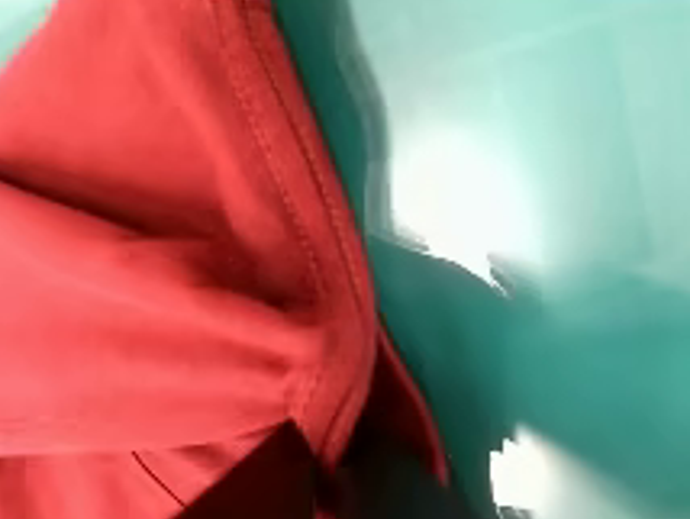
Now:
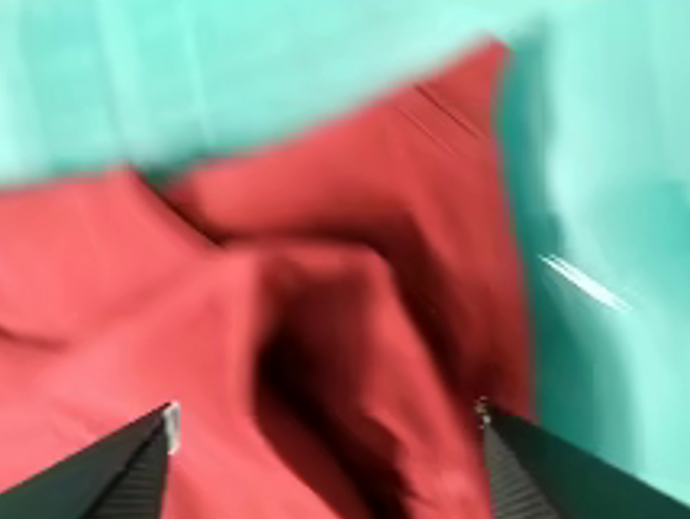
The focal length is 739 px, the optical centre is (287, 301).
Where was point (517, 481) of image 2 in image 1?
on the gripper
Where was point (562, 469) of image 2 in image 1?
on the gripper
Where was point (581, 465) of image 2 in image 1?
on the gripper
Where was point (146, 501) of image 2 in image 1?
on the gripper
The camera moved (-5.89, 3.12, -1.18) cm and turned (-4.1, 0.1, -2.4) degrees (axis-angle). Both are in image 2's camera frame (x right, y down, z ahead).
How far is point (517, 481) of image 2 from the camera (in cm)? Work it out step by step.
Same point in image 1: it moves with the camera, so can't triangulate
Depth ≈ 14.2 cm
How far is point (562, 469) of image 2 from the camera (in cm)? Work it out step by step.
Same point in image 1: it moves with the camera, so can't triangulate
Depth ≈ 12.7 cm
